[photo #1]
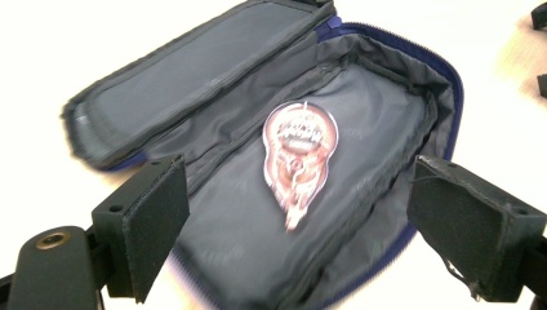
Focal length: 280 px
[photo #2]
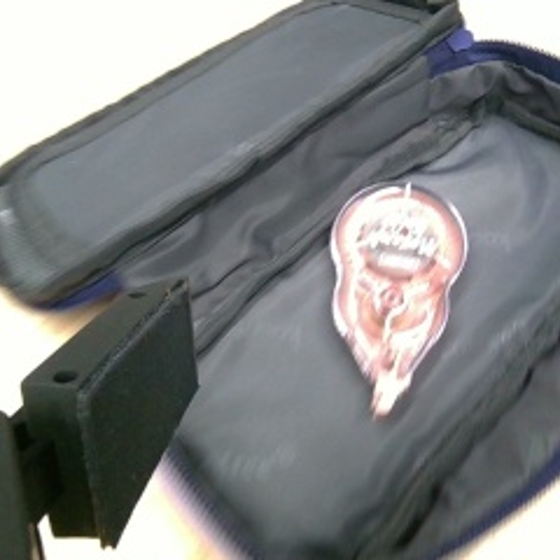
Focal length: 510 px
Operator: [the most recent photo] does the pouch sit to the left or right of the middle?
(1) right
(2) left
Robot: (2) left
